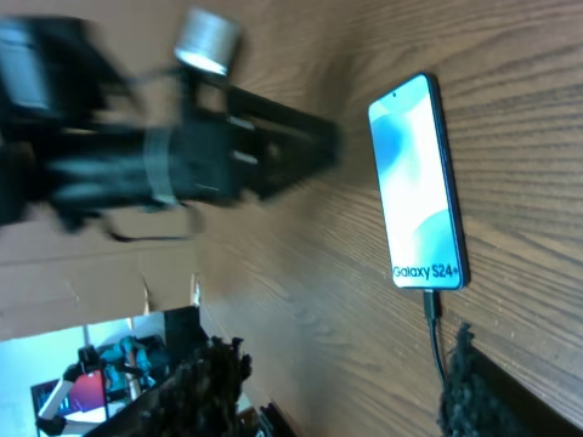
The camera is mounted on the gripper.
[request] sideways offset the phone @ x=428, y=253 vs gripper
[reply] Something like 59 mm to the right.
[request] Determine the axial distance between the fingertips and the phone.
[reply] Still 185 mm.
